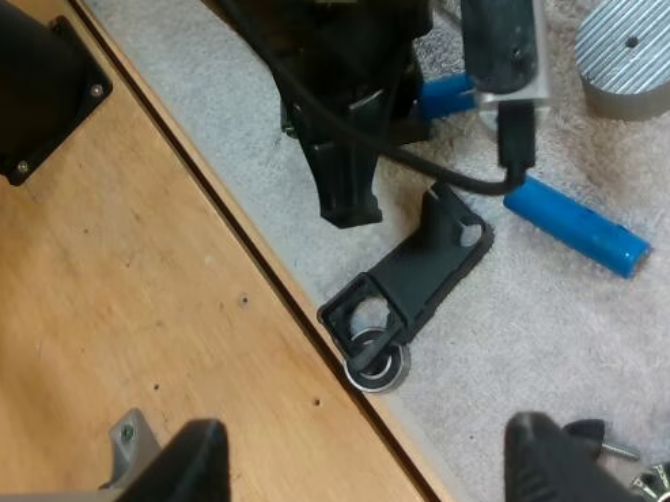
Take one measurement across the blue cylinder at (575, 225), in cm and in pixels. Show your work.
Physical size ≈ 1.8 cm
Edges: (566, 244), (586, 207)
Size in the image = √((586 - 566)² + (244 - 207)²) = 42 px
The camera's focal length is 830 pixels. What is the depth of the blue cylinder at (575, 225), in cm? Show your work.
Distance = focal length × physical size / size in the image = 830 × 1.8 / 42 = 35.6 cm
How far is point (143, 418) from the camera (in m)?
0.452
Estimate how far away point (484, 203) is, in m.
0.400
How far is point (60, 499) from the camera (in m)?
0.356
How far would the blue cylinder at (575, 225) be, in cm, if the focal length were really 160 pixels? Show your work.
Distance = focal length × physical size / size in the image = 160 × 1.8 / 42 = 6.9 cm
